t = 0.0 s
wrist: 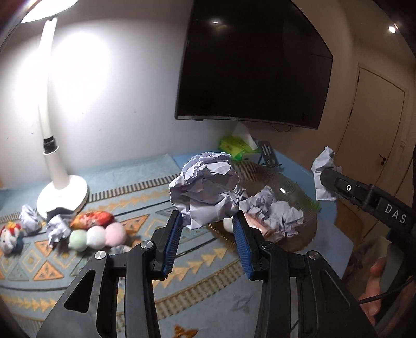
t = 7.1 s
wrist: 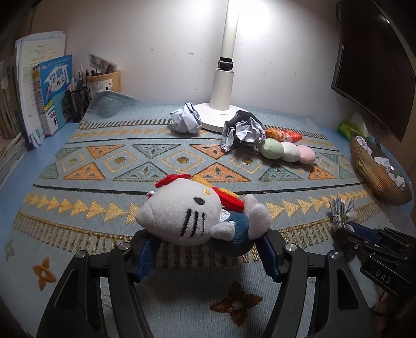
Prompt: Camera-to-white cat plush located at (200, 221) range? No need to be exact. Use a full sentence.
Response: Relative to the camera, the white cat plush located at (200, 221) sits at a depth of 84 mm.

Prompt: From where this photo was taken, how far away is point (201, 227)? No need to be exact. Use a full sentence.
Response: Seen from the camera, point (201, 227) lies at a depth of 84 mm.

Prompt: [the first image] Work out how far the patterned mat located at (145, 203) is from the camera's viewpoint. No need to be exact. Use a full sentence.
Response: The estimated depth of the patterned mat located at (145, 203) from the camera is 324 mm.

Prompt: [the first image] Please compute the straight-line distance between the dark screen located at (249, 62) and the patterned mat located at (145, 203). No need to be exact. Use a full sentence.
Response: The actual distance between the dark screen located at (249, 62) and the patterned mat located at (145, 203) is close to 434 mm.

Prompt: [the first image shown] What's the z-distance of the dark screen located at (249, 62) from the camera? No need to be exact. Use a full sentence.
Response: The dark screen located at (249, 62) is at a depth of 339 mm.

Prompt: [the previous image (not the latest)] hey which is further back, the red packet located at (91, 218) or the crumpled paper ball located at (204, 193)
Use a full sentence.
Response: Seen from the camera, of the red packet located at (91, 218) and the crumpled paper ball located at (204, 193) the further one is the red packet.

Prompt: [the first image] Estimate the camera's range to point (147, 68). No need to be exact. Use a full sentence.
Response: The picture puts point (147, 68) at a depth of 315 mm.

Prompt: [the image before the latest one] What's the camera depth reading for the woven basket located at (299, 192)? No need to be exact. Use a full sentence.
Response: Looking through the camera, the woven basket located at (299, 192) is about 335 mm away.

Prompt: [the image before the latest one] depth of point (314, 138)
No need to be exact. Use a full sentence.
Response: From the lens, point (314, 138) is about 1067 mm away.

